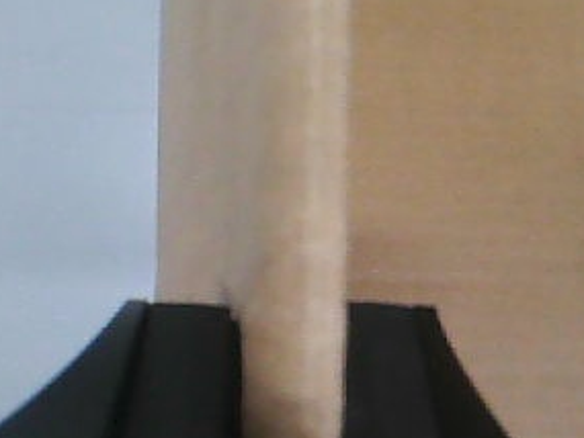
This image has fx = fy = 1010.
For this image, determine the depth of the spot at <203, 125>. (in cm) -> 13.9 cm.
How much distance lies between the spot at <357, 70> and the spot at <187, 263>, point to point? (in cm) -> 20.4 cm.
What's the spatial distance between the spot at <273, 357> and the spot at <322, 58>? (in cm) -> 2.7 cm.
Depth of the spot at <554, 27> from the viewer? (in cm) -> 35.3 cm.
What's the distance to the spot at <322, 58> from the camera position? (in cm) -> 8.9 cm.
How much distance separates the camera from the spot at <357, 70>? (in cm) -> 34.7 cm.
What's the range from the camera to the spot at <187, 263>? (in cm) -> 15.5 cm.
Is it the spot at <410, 181> or the spot at <273, 357> that's closer to the camera? -> The spot at <273, 357>.
